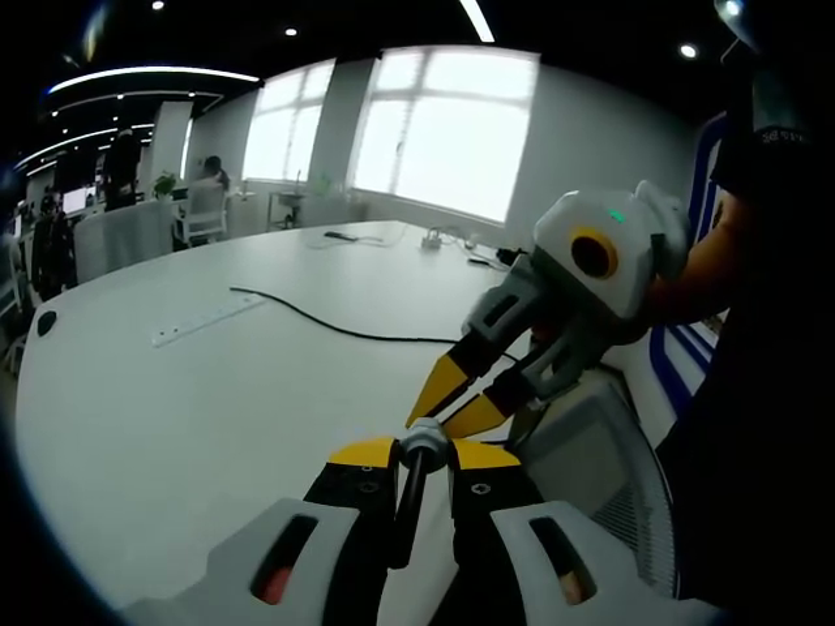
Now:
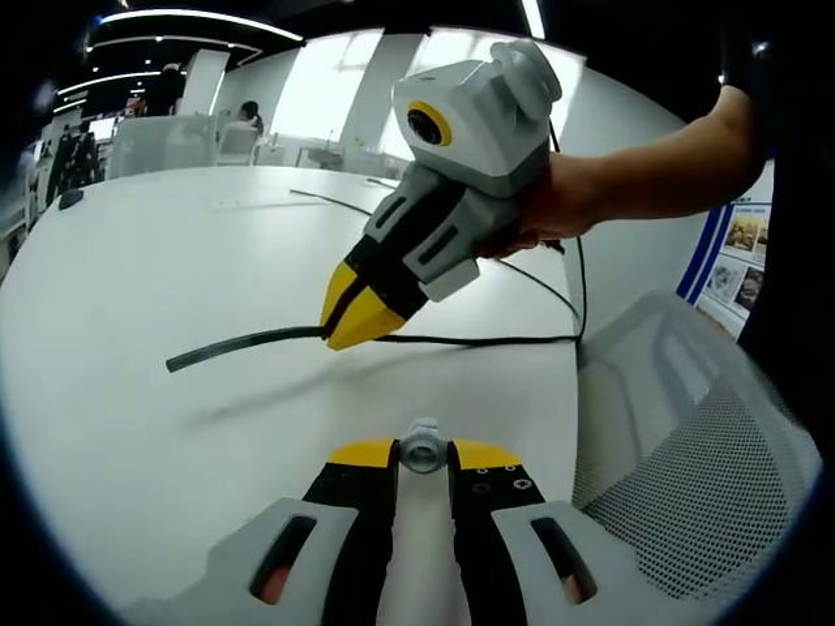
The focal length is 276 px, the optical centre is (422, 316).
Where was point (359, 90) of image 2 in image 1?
[319, 125]
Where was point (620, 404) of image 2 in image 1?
hidden
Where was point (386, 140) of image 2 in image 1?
[354, 174]
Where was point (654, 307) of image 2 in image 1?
[592, 417]
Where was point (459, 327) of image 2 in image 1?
hidden
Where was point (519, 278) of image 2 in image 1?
hidden
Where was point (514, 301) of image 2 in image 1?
hidden
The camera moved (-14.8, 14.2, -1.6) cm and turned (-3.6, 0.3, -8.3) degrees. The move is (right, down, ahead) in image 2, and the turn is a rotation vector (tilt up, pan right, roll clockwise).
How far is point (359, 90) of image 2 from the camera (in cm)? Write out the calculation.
In image 1: (319, 125)
Lens distortion: too large to triangulate
Estimated depth ≈ 268.8 cm
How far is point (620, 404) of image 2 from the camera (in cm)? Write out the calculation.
In image 1: hidden, so can't triangulate
Estimated depth ≈ 24.5 cm
